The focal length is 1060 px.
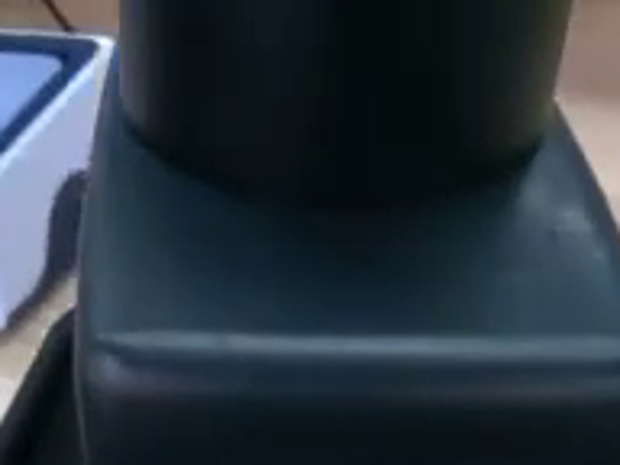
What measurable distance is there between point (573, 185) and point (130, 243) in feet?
0.10

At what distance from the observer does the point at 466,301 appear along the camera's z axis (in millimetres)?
67

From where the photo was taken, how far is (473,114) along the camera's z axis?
72mm

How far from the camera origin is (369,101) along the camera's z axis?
0.228 ft

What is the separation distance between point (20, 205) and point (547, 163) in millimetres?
294

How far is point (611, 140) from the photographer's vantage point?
0.44 m

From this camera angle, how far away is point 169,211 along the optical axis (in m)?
0.07

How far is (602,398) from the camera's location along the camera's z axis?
0.07m

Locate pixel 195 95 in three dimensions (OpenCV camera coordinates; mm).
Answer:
(-8, -9, 72)

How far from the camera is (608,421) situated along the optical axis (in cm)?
6.6

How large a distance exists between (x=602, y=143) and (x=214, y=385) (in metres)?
0.40

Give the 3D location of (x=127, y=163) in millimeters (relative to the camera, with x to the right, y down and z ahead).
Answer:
(-13, -5, 77)

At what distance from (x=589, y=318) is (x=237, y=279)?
0.02m

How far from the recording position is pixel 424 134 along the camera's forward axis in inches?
2.81

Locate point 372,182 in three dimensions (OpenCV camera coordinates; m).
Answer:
(0.004, -0.003, 0.072)

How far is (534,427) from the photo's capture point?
0.213 ft
